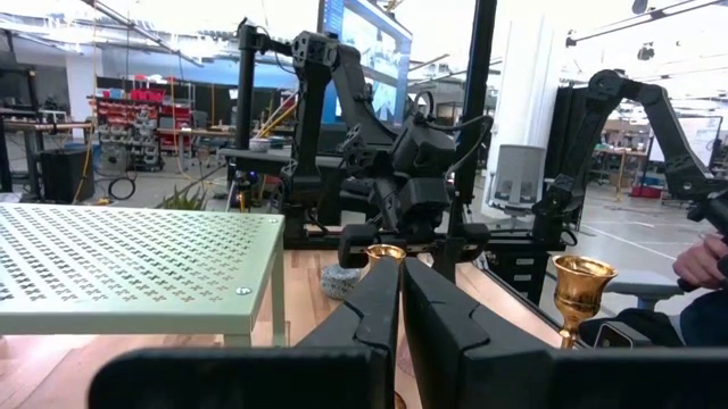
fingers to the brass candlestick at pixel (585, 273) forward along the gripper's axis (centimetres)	7.5
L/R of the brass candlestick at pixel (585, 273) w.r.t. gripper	right
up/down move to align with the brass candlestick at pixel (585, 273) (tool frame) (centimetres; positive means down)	4.5
